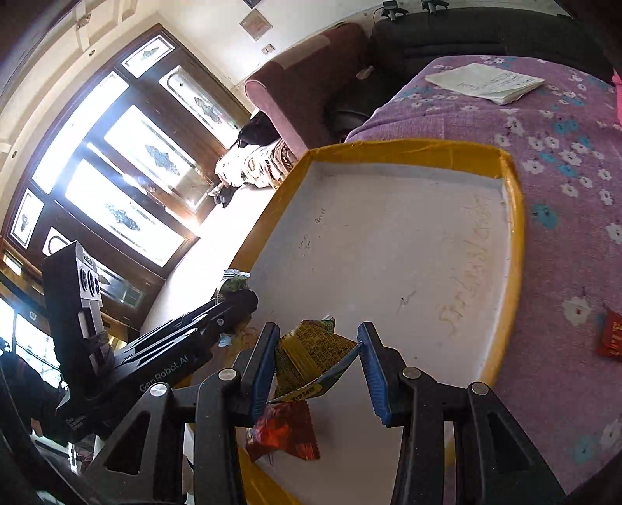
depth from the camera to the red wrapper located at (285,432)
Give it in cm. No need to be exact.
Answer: Roughly 13 centimetres from the viewpoint.
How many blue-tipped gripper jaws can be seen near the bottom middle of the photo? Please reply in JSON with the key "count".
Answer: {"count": 2}
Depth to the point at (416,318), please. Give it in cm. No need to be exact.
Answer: The point at (416,318) sits about 16 centimetres away.
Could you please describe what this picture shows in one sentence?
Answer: A wide-angle view from a gripper shows its jaws around a crumpled wrapper above a white board edged in yellow tape, with a purple flowered cloth, a sofa and wood-framed glass doors in the room around it.
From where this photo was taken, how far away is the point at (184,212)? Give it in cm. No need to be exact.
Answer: It's roughly 254 centimetres from the lens.
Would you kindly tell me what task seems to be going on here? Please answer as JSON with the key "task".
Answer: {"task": "picking up or placing crumpled wrappers with a gripper"}
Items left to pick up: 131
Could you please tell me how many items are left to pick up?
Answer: 131 items
